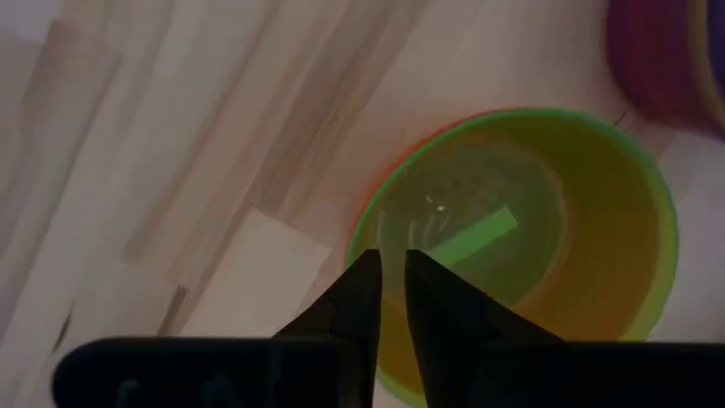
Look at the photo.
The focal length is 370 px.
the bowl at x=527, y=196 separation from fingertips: 8.8 centimetres
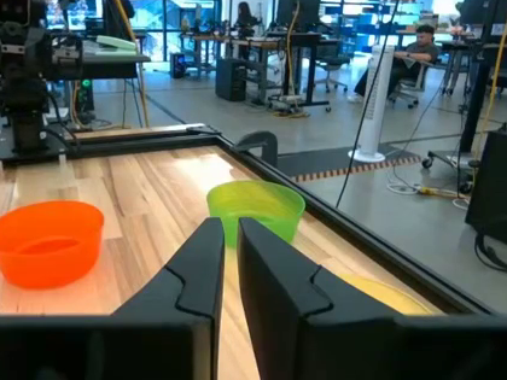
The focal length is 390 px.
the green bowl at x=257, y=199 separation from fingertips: 41.8 centimetres
